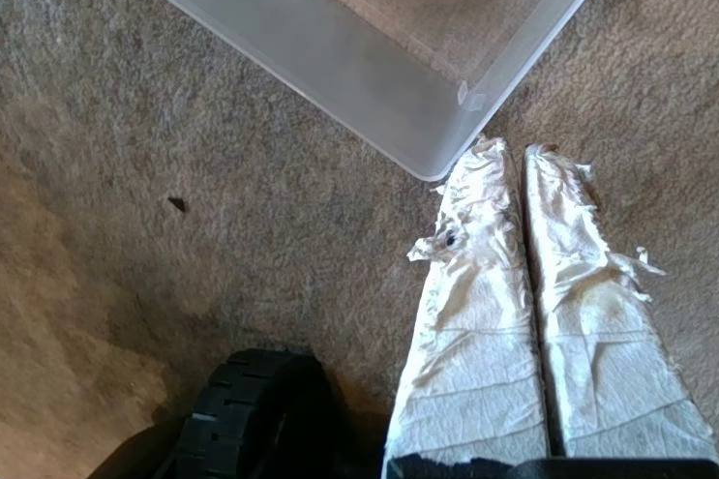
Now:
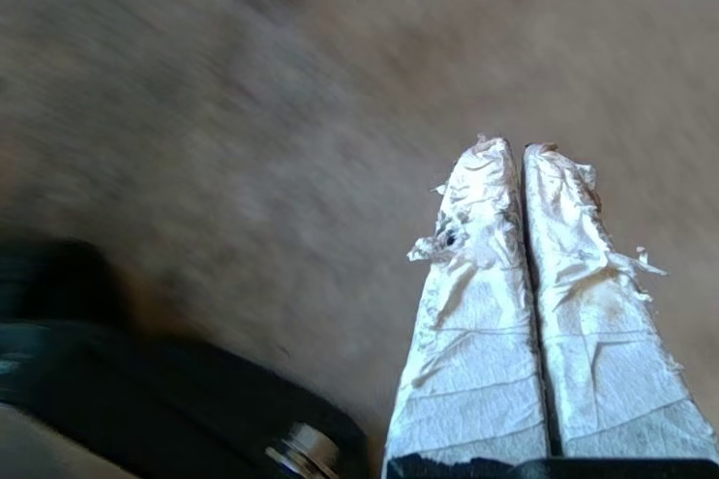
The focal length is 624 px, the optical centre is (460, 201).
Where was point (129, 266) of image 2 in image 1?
[338, 367]
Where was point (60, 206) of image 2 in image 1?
[270, 314]
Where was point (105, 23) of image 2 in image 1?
[285, 160]
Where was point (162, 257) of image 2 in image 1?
[368, 365]
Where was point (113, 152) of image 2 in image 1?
[311, 275]
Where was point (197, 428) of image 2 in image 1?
out of view
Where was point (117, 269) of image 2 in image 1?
[328, 369]
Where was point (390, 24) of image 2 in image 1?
[617, 167]
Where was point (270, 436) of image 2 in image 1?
out of view
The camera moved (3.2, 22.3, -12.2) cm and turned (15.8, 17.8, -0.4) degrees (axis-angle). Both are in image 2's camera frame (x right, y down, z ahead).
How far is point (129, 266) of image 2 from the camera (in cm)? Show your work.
In image 1: (338, 367)
Lens distortion: small
With the camera's turn undone = (338, 367) rotated by (-15.8, -17.8, 0.4) degrees = (79, 609)
Shift in y = 609 - 266 = 343 px
Pixels from centre = 609 - 201 = 408 px
Depth = (focal length * move down - pixels from centre * move ahead) / shift = (624 * 22.3 - 408 * (-12.2)) / 343 = (13915.2 - (-4977.6)) / 343 = 18892.8 / 343 = 55.1 cm
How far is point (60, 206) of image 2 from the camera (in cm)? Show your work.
In image 1: (270, 314)
Lens distortion: small
With the camera's turn undone = (270, 314) rotated by (-15.8, -17.8, 0.4) degrees = (-12, 544)
Shift in y = 544 - 206 = 338 px
Pixels from centre = 544 - 201 = 343 px
Depth = (focal length * move down - pixels from centre * move ahead) / shift = (624 * 22.3 - 343 * (-12.2)) / 338 = (13915.2 - (-4184.6)) / 338 = 18099.8 / 338 = 53.5 cm
